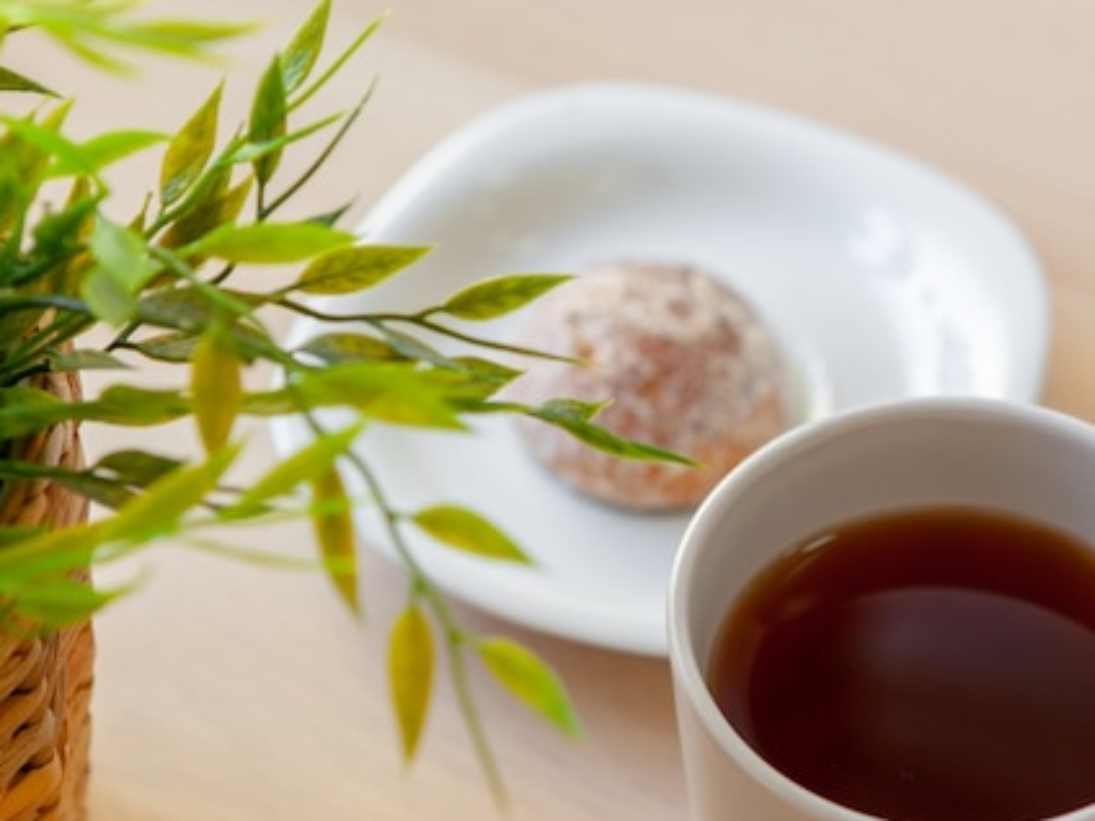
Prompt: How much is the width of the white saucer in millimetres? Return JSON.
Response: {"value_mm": 157}

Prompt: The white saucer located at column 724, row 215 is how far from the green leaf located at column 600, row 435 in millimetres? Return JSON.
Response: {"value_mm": 256}

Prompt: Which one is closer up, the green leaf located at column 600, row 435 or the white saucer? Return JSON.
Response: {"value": "green leaf"}

